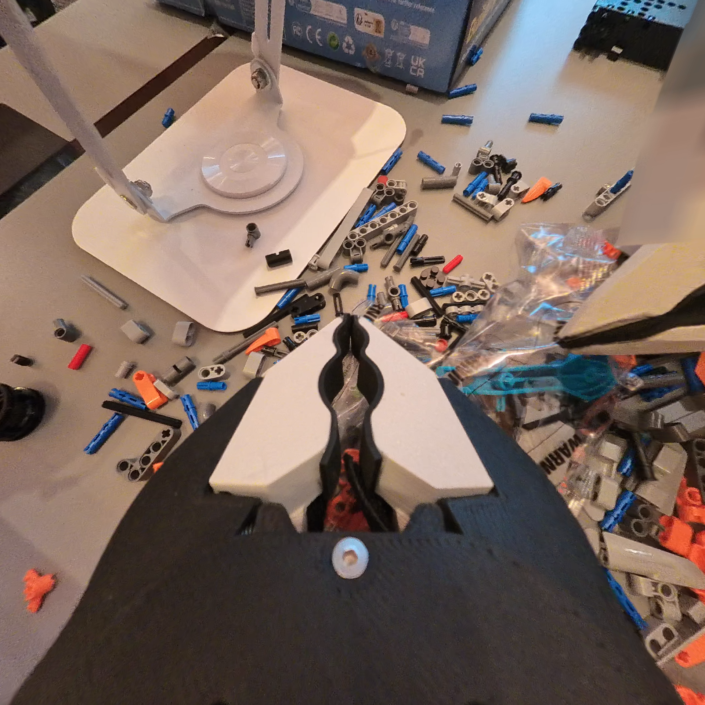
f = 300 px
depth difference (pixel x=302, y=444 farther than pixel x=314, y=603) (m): 0.029
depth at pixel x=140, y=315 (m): 0.190
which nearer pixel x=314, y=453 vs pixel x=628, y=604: pixel x=314, y=453
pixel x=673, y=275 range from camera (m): 0.087
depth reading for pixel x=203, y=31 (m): 0.285
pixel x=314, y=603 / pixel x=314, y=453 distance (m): 0.030
